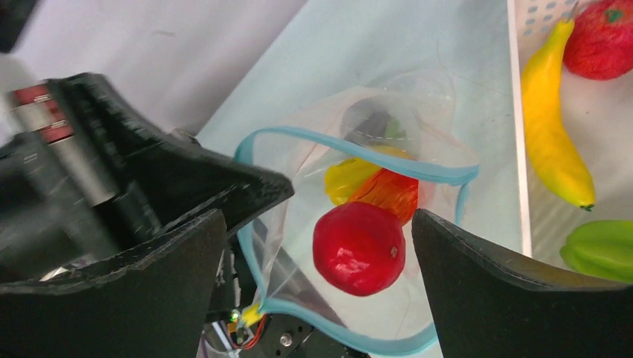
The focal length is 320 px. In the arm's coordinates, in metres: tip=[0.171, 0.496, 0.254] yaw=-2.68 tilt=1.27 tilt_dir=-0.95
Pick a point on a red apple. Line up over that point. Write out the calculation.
Red apple: at (359, 238)
Going straight down, the gripper lands at: (382, 246)
Offset right in the image ≈ -0.016 m
Offset up in the image ≈ 0.006 m
Image right, in the arm's axes = (cos(yaw), sin(yaw)) = (cos(-2.68), sin(-2.68)) = (-0.895, -0.445)
Image up, in the arm's axes = (-sin(yaw), cos(yaw)) = (0.445, -0.895)
Move = offset right * image right + offset up * image up = -0.016 * (-0.895, -0.445) + 0.006 * (0.445, -0.895) = (0.017, 0.002) m
New position = tip + move = (0.171, 0.496) + (0.017, 0.002) = (0.188, 0.498) m
Length of the move = sqrt(0.017^2 + 0.002^2) = 0.017 m
Lined up before moving (within 0.02 m)? 0.017 < 0.02, so yes
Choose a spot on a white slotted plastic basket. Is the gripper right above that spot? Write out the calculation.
White slotted plastic basket: at (594, 100)
Going straight down, the gripper lands at: (382, 246)
Offset right in the image ≈ 0.185 m
Offset up in the image ≈ 0.143 m
Image right, in the arm's axes = (cos(yaw), sin(yaw)) = (cos(-2.68), sin(-2.68)) = (-0.895, -0.445)
Image up, in the arm's axes = (-sin(yaw), cos(yaw)) = (0.445, -0.895)
Move = offset right * image right + offset up * image up = 0.185 * (-0.895, -0.445) + 0.143 * (0.445, -0.895) = (-0.102, -0.210) m
New position = tip + move = (0.171, 0.496) + (-0.102, -0.210) = (0.069, 0.286) m
Length of the move = sqrt((-0.102)^2 + (-0.210)^2) = 0.233 m
Lined up (within 0.02 m)? 0.233 >= 0.02, so no
